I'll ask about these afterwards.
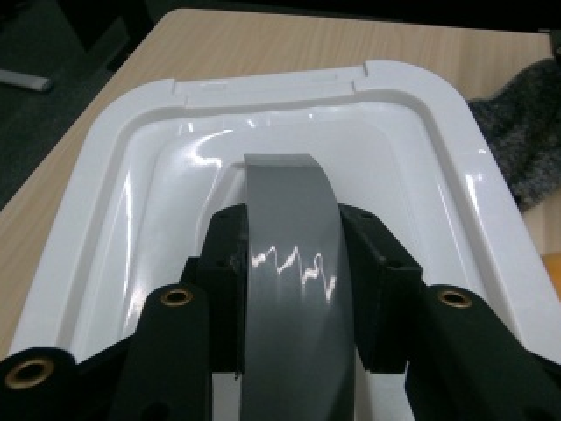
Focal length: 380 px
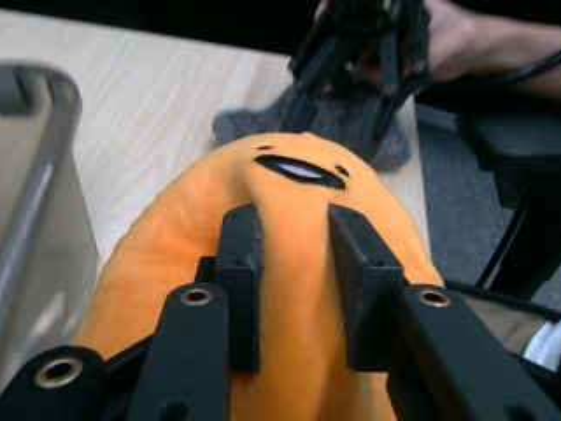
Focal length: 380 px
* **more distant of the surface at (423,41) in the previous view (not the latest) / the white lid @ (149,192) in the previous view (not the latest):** surface at (423,41) in the previous view (not the latest)
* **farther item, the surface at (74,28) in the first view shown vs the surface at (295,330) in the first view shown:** surface at (74,28) in the first view shown
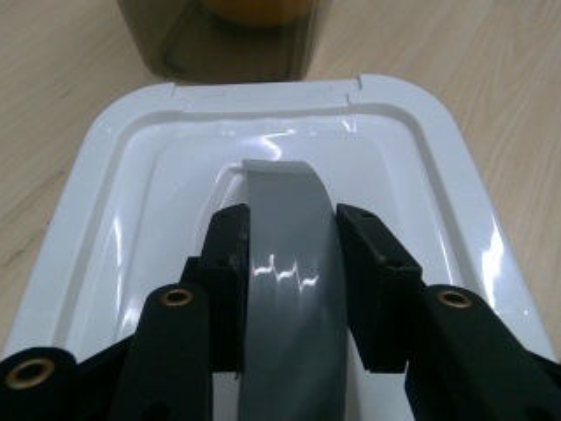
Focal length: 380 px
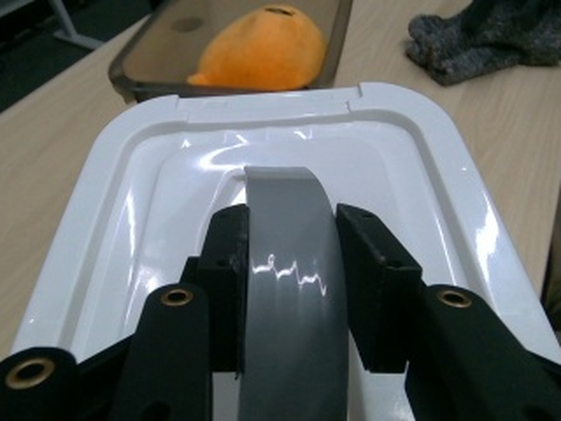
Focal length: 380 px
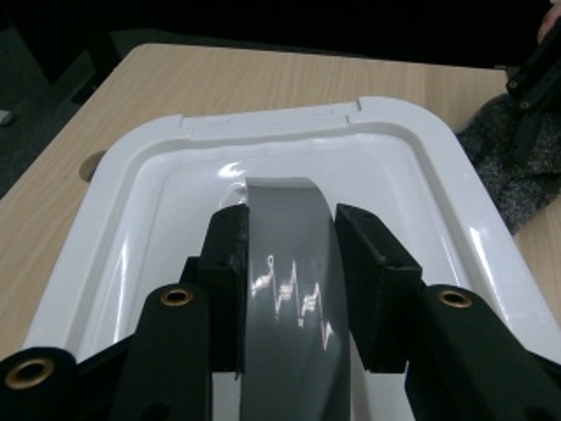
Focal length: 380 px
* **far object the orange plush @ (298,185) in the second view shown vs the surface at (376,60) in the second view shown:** surface at (376,60) in the second view shown
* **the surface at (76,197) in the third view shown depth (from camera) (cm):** 15.3
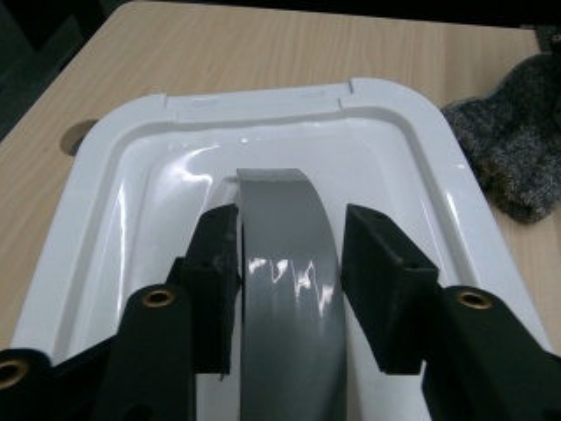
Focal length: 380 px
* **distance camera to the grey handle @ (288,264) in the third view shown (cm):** 8.7
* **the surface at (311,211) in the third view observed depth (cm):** 9.8
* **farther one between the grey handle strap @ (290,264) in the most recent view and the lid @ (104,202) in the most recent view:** lid
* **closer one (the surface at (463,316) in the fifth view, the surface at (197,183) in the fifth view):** surface at (463,316) in the fifth view
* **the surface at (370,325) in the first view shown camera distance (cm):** 8.1
